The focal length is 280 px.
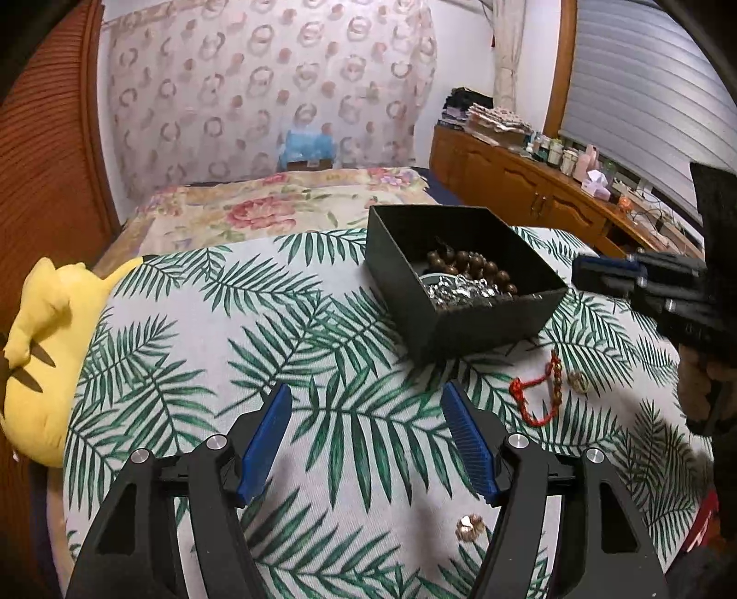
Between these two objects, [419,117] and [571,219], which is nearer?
[571,219]

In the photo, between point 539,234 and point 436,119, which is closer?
point 539,234

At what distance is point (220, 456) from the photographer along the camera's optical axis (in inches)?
2.56

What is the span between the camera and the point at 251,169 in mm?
1691

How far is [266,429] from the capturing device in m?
0.086

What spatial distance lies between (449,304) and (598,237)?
124.7 centimetres

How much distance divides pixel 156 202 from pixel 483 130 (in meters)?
1.872

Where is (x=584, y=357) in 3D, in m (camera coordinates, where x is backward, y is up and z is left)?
(-0.208, -0.041, -0.203)

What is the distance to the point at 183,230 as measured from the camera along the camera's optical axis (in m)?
0.828

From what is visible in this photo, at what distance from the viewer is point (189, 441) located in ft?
0.436

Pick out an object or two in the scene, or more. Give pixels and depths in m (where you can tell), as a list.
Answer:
- red cord bracelet [537,390]
- yellow plush toy [42,350]
- palm-leaf cloth [323,295]: 0.230 m

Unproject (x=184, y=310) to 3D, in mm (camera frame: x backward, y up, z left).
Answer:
(-202, 2, 155)

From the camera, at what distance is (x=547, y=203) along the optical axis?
1.153m

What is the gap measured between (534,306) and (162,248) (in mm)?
959

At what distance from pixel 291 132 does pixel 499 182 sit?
1397 mm

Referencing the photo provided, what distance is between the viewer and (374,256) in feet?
0.770

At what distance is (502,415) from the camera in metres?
0.167

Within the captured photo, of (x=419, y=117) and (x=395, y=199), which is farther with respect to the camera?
(x=419, y=117)
